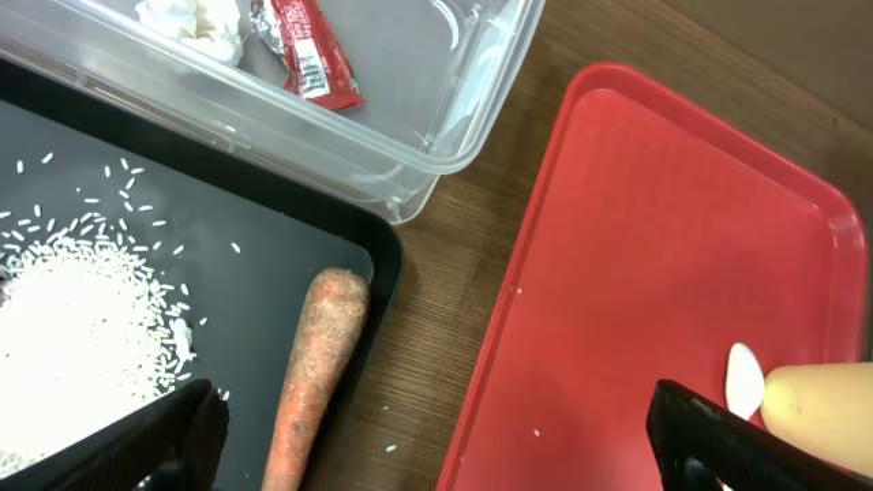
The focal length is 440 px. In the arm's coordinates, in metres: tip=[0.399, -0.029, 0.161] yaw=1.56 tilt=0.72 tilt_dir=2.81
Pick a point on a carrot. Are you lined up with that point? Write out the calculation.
Carrot: pixel (315, 360)
Spot straight below the gripper: (356, 367)
Error right in the image ≈ -0.021 m
Error up in the image ≈ 0.004 m
Image right, in the arm's axes = (cos(yaw), sin(yaw)) = (cos(1.56), sin(1.56)) = (0.011, 1.000)
Image up, in the arm's axes = (-sin(yaw), cos(yaw)) = (-1.000, 0.011)
Move = error right × image right + error up × image up = -0.021 × (0.011, 1.000) + 0.004 × (-1.000, 0.011) = (-0.004, -0.021) m
New position = tip + move = (0.399, -0.029) + (-0.004, -0.021) = (0.395, -0.050) m
Length of the move = √((-0.004)² + (-0.021)²) = 0.021 m
Lined up (within 0.02 m)? 0.021 ≥ 0.02, so no
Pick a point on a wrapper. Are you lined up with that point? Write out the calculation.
Wrapper: pixel (307, 48)
Spot straight below the gripper: (356, 367)
Error right in the image ≈ -0.039 m
Error up in the image ≈ 0.188 m
Image right, in the arm's axes = (cos(yaw), sin(yaw)) = (cos(1.56), sin(1.56)) = (0.011, 1.000)
Image up, in the arm's axes = (-sin(yaw), cos(yaw)) = (-1.000, 0.011)
Move = error right × image right + error up × image up = -0.039 × (0.011, 1.000) + 0.188 × (-1.000, 0.011) = (-0.188, -0.037) m
New position = tip + move = (0.399, -0.029) + (-0.188, -0.037) = (0.211, -0.066) m
Length of the move = √((-0.188)² + (-0.037)²) = 0.192 m
Lined up (within 0.02 m)? 0.192 ≥ 0.02, so no
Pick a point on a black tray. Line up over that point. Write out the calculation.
Black tray: pixel (274, 232)
Spot straight below the gripper: (356, 367)
Error right in the image ≈ -0.049 m
Error up in the image ≈ 0.076 m
Image right, in the arm's axes = (cos(yaw), sin(yaw)) = (cos(1.56), sin(1.56)) = (0.011, 1.000)
Image up, in the arm's axes = (-sin(yaw), cos(yaw)) = (-1.000, 0.011)
Move = error right × image right + error up × image up = -0.049 × (0.011, 1.000) + 0.076 × (-1.000, 0.011) = (-0.077, -0.048) m
New position = tip + move = (0.399, -0.029) + (-0.077, -0.048) = (0.322, -0.077) m
Length of the move = √((-0.077)² + (-0.048)²) = 0.091 m
Lined up before moving (within 0.02 m)? 0.091 ≥ 0.02, so no
